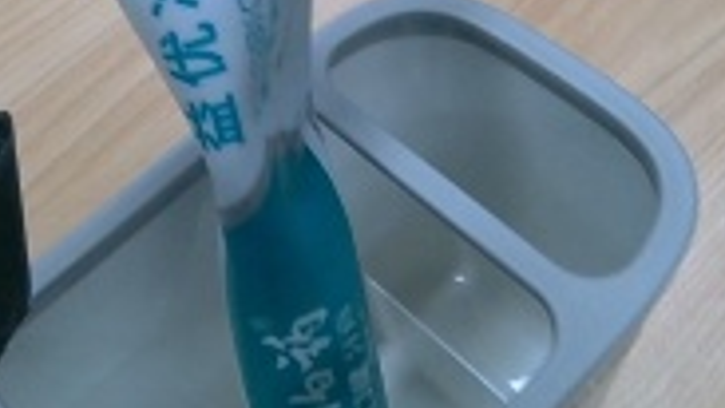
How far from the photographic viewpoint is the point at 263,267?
135 millimetres

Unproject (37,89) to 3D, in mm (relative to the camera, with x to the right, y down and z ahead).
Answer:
(-121, -43, 311)

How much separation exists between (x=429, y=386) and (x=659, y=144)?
11.7cm

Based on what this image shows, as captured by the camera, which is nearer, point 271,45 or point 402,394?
point 271,45

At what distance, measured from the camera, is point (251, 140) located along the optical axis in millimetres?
118

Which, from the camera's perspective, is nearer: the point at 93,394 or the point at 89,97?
the point at 93,394

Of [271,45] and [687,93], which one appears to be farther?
[687,93]

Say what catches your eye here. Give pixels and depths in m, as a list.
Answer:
- toothpaste tube [251, 49]: 0.113 m
- grey holder [627, 148]: 0.155 m

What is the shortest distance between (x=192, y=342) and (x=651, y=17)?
0.672ft

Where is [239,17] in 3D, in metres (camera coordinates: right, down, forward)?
(-0.016, -0.024, 0.109)

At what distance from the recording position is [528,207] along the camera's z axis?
0.622ft

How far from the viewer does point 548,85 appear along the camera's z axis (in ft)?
0.530

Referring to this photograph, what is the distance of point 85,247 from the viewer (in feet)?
0.484

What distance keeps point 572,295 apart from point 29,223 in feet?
0.672

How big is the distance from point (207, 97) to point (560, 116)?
78 millimetres

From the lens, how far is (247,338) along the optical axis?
14.5cm

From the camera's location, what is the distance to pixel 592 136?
161mm

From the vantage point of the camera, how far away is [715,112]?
0.926 feet
